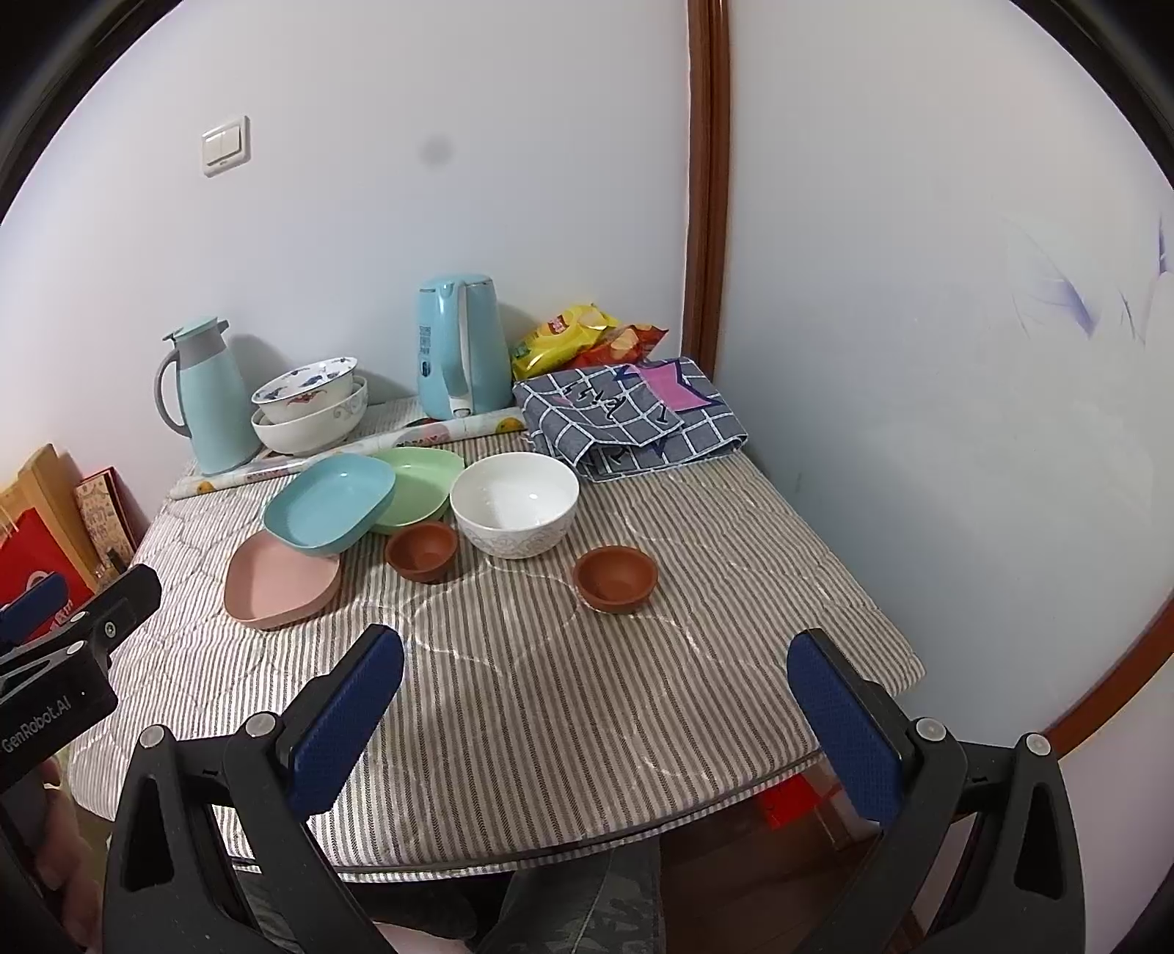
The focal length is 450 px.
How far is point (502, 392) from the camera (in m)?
0.641
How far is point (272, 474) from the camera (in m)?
0.524
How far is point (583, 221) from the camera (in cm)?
65.1
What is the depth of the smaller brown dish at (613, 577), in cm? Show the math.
True size ≈ 7.1 cm
Opposite edges: (574, 579), (657, 579)
Size in the image = 657 - 574 = 83 px
Distance = focal length × true size / size in the image = 450 × 7.1 / 83 = 38.5 cm
